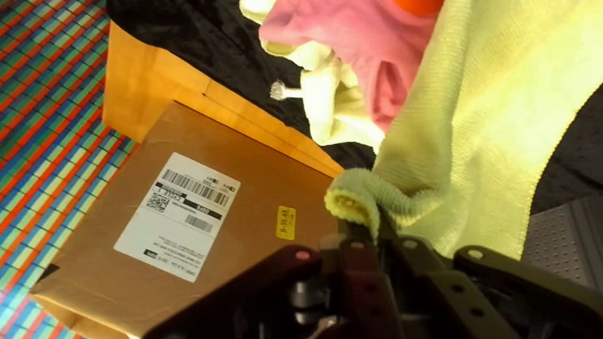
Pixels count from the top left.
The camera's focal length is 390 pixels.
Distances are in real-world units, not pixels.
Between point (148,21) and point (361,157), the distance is 321 millimeters.
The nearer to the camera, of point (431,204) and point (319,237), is point (431,204).
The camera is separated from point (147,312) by 414 millimeters.
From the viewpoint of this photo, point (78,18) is 1037 millimeters away.
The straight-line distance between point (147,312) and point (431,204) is 365 millimeters.
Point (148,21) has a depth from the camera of 473 millimeters.
